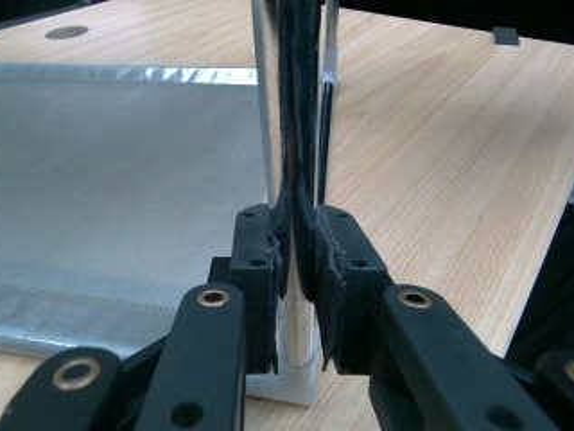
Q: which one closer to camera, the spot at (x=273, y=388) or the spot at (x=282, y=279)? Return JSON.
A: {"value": "spot at (x=282, y=279)"}
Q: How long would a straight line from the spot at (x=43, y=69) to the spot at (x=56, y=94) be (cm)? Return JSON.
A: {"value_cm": 5.7}
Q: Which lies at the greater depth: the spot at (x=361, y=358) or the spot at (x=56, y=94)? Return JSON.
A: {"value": "spot at (x=56, y=94)"}
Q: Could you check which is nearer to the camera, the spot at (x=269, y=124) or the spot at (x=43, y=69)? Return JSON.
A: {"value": "spot at (x=269, y=124)"}
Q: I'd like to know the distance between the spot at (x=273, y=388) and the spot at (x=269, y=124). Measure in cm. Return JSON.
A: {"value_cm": 8.4}
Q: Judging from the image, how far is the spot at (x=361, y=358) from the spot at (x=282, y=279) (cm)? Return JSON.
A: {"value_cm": 2.5}
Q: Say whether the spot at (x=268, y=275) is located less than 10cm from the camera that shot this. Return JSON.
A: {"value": true}
